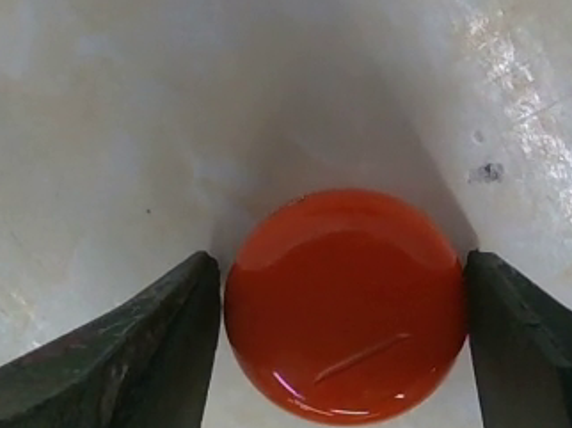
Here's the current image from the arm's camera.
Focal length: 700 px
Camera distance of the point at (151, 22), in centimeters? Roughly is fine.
14 centimeters
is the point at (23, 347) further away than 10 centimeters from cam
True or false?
true
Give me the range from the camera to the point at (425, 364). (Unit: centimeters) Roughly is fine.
14 centimeters
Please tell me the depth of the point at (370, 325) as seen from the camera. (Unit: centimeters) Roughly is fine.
14 centimeters
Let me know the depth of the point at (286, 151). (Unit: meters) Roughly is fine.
0.15 meters
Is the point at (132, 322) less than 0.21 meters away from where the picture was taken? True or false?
true
